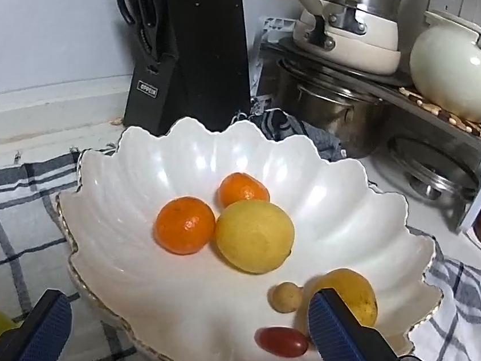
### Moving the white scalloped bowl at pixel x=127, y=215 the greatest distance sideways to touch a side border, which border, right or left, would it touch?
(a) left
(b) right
(b) right

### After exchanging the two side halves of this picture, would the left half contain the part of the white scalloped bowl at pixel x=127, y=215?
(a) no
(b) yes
(a) no

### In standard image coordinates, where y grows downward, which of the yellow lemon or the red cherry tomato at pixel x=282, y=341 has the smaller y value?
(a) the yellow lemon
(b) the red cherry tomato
(a) the yellow lemon

